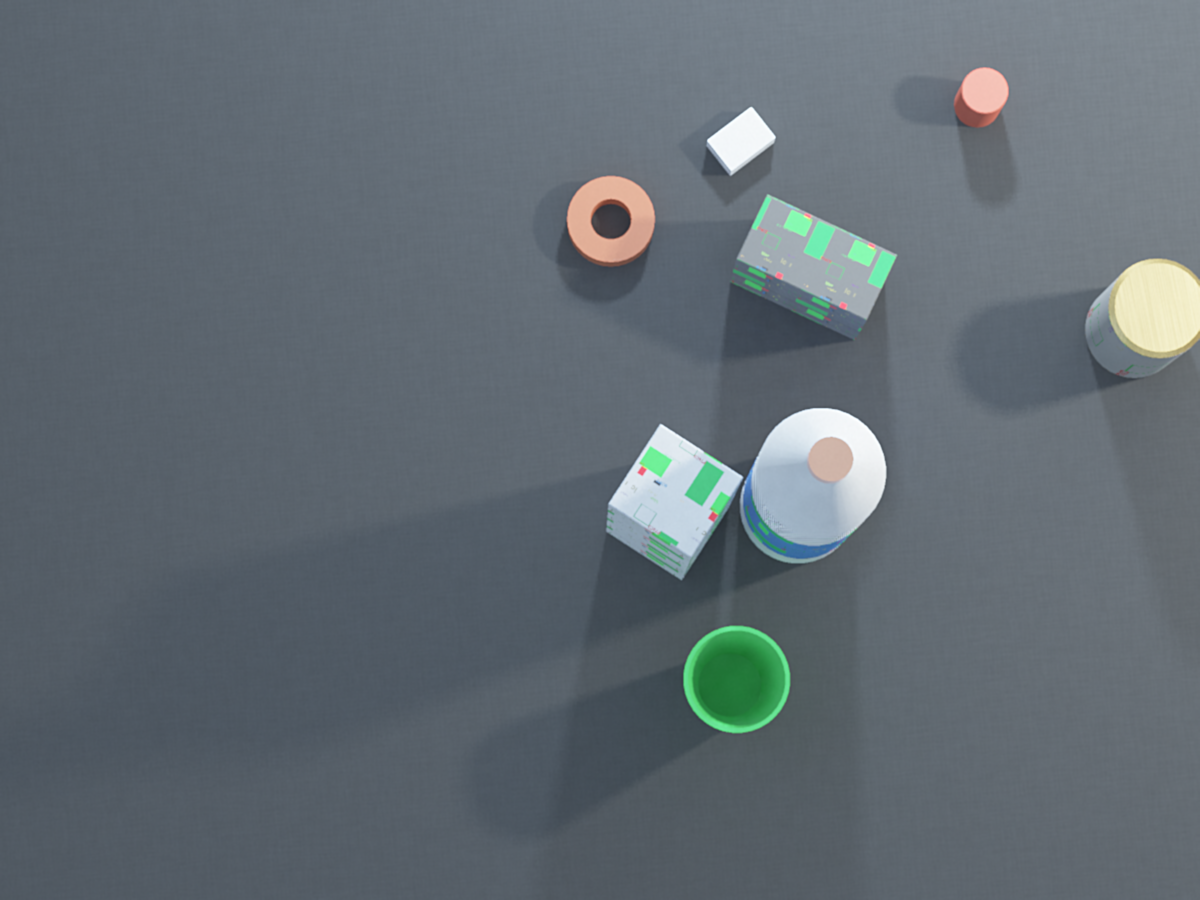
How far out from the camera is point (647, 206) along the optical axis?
88.53 inches

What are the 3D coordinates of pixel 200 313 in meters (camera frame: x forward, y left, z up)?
(2.256, 0.309, 0.105)

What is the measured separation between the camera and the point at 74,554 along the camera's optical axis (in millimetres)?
2234

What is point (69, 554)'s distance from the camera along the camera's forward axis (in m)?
2.233

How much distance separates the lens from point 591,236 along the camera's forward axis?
2246 millimetres

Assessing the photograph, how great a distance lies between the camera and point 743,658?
87.49 inches

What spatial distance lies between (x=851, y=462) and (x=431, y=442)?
43.1 cm

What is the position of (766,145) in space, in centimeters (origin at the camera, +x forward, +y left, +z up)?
(226.2, -12.9, 23.6)

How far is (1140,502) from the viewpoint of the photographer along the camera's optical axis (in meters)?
2.242

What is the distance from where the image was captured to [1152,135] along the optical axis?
89.63 inches

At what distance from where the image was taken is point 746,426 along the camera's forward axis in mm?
2248

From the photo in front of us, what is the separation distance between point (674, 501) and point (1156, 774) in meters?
0.465

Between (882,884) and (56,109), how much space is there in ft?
2.864

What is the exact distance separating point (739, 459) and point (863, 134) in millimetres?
273

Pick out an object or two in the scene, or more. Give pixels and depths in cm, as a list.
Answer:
- bottle (812,485): 195.9 cm
- cup (736,679): 222.0 cm

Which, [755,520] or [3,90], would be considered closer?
[755,520]
